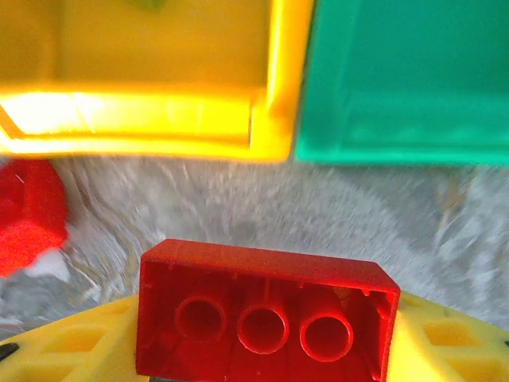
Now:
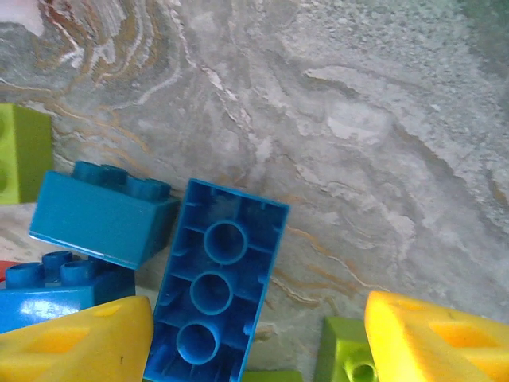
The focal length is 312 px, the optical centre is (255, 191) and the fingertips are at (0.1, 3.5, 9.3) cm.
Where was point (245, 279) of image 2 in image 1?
out of view
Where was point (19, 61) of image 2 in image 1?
[55, 303]
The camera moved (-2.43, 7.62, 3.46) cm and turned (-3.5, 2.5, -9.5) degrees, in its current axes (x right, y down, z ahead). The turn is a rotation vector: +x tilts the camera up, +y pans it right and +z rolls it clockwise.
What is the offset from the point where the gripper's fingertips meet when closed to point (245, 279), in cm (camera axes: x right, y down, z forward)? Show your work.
In image 1: out of view, so can't triangulate
Estimated depth ≈ 10.4 cm
Right of the camera = (x - centre x) · depth / focal length = (245 - 255) · 10.4 / 312 = -0.3 cm
Down from the camera = (y - centre y) · depth / focal length = (279 - 191) · 10.4 / 312 = 2.9 cm
From the fingertips = (right, down, depth) - fingertips = (-0.3, 2.9, 10.4) - (0.1, 3.5, 9.3) = (-0.4, -0.6, 1.1) cm
Would the fingertips close on that exact spot? maybe
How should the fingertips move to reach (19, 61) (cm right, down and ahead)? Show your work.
In image 1: (55, 303)
Lens distortion: small
Without the rotation = (55, 303) rotated by (3.5, -2.5, 9.5) degrees = (24, 249)
Shift in y = 249 - 61 = 188 px
Pixels from centre = 249 - 191 = 58 px
Depth = (focal length · move down - pixels from centre · move ahead) / shift = (312 · 7.62 - 58 · 3.46) / 188 = (2377.44 - 200.68) / 188 = 2176.76 / 188 = 11.6 cm
Right of the camera = (x - centre x) · depth / focal length = (19 - 255) · 11.6 / 312 = -8.8 cm
Down from the camera = (y - centre y) · depth / focal length = (61 - 191) · 11.6 / 312 = -4.8 cm
From the fingertips = (right, down, depth) - fingertips = (-8.8, -4.8, 11.6) - (0.1, 3.5, 9.3) = (-8.9, -8.3, 2.3) cm
Would the fingertips close on that exact spot? no
